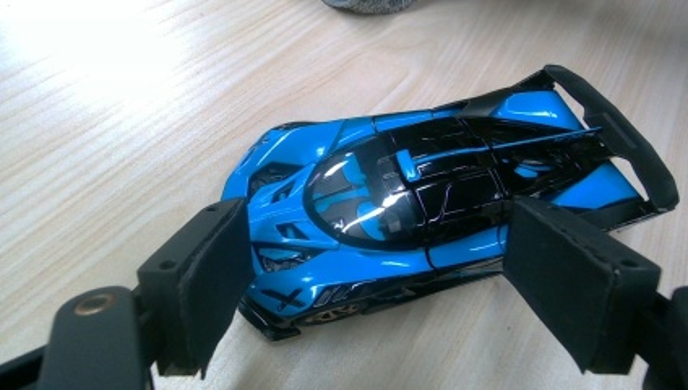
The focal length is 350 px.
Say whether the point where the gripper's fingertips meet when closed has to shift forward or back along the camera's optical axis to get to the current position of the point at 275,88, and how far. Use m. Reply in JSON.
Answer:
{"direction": "forward", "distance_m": 0.053}

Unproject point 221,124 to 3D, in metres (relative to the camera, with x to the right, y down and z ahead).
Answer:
(-0.054, -0.031, 0.154)

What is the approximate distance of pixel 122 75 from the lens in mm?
163

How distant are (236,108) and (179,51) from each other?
0.049 meters

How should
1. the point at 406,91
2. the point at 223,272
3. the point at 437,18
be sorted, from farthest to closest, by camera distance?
the point at 437,18
the point at 406,91
the point at 223,272

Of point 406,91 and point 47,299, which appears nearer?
point 47,299

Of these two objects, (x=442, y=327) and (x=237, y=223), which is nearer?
(x=237, y=223)

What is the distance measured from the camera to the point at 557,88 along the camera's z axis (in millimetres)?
138

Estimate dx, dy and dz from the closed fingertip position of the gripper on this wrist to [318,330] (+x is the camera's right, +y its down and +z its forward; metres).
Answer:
(-0.018, 0.037, 0.001)

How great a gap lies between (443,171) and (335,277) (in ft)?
0.148

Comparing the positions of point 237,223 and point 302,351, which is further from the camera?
point 302,351

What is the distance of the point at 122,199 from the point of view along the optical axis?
0.434ft

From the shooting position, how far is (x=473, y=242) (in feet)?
0.351

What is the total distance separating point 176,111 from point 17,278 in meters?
0.083

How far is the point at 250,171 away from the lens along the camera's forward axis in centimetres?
11.8

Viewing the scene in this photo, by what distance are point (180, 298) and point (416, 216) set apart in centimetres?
6.8

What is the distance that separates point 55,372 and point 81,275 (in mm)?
87

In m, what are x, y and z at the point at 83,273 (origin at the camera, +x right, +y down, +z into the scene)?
(-0.088, 0.026, 0.117)

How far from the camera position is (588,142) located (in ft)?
0.413

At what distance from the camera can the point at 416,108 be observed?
0.549 feet

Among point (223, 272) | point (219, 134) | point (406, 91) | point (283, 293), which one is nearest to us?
point (223, 272)

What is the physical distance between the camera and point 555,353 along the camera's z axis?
117mm

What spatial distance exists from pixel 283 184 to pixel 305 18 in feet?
0.405

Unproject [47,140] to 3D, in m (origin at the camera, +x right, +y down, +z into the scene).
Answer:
(-0.121, -0.022, 0.142)

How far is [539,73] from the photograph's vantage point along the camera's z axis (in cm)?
13.9

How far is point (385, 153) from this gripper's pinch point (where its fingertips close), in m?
0.021

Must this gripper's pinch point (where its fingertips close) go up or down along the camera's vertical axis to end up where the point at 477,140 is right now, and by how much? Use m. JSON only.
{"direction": "up", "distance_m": 0.025}
